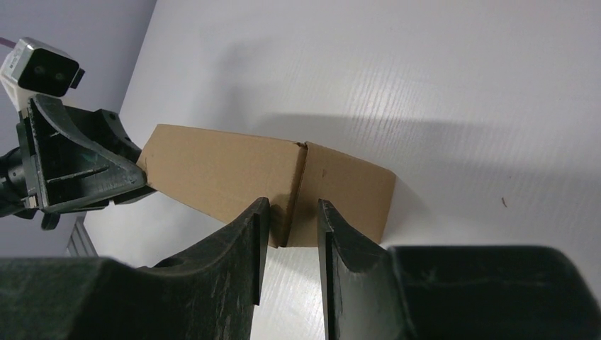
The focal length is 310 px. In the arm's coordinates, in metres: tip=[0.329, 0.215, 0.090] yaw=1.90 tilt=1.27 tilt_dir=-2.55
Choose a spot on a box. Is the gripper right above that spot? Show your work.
Box: at (213, 169)
Spot straight below the gripper: (294, 207)
Offset right in the picture ≈ -0.060 m
Offset up in the picture ≈ 0.030 m
Picture right, in the arm's axes = (cos(yaw), sin(yaw)) = (cos(1.90), sin(1.90)) = (-0.323, 0.946)
Picture up, in the arm's axes = (-sin(yaw), cos(yaw)) = (-0.946, -0.323)
Move = offset right × picture right + offset up × picture up = -0.060 × (-0.323, 0.946) + 0.030 × (-0.946, -0.323) = (-0.009, -0.066) m
Goal = tip + move = (0.329, 0.215) + (-0.009, -0.066) = (0.320, 0.149) m
Length of the move = √((-0.009)² + (-0.066)²) = 0.067 m
Lined up (within 0.02 m)? 0.067 ≥ 0.02, so no
